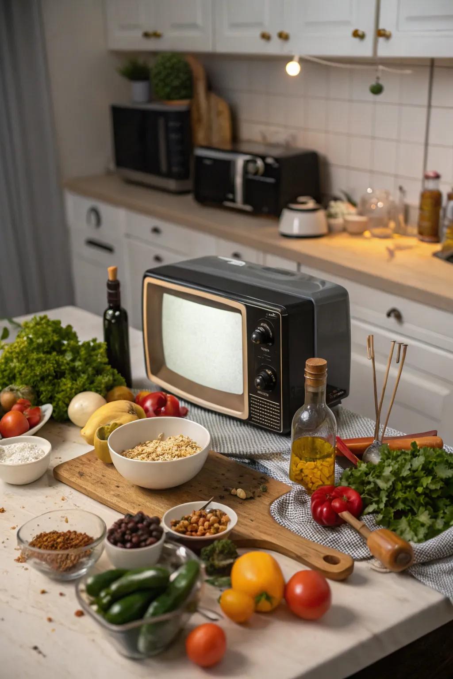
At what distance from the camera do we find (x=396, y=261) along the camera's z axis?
2.45m

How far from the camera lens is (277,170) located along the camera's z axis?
290 centimetres

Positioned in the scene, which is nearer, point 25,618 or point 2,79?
point 25,618

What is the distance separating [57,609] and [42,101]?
3.06 m

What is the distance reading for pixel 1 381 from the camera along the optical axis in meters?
1.56

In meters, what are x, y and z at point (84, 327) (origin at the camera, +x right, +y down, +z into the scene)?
(-0.41, -0.03, 2.07)

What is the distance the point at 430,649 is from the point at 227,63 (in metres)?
3.08

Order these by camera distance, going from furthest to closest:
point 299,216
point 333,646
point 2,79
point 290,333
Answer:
point 2,79 > point 299,216 > point 290,333 > point 333,646

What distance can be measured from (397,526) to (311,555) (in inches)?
6.0

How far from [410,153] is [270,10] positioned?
2.51 feet

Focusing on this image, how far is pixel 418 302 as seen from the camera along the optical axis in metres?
2.20

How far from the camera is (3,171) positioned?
3.50m

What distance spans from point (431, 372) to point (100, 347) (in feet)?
3.64

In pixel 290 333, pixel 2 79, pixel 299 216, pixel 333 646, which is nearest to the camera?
pixel 333 646

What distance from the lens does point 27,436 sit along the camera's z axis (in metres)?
1.38

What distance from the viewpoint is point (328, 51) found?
2582 mm

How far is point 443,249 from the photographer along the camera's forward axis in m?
2.51

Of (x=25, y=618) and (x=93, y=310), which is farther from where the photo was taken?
(x=93, y=310)

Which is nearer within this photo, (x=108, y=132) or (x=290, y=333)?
(x=290, y=333)

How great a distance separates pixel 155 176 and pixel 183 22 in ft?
2.28

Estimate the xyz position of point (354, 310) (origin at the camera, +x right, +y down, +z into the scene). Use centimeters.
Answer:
(43, -10, 245)

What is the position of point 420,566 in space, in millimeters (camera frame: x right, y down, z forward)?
(290, 340, 1087)

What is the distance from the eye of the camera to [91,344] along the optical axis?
5.70ft
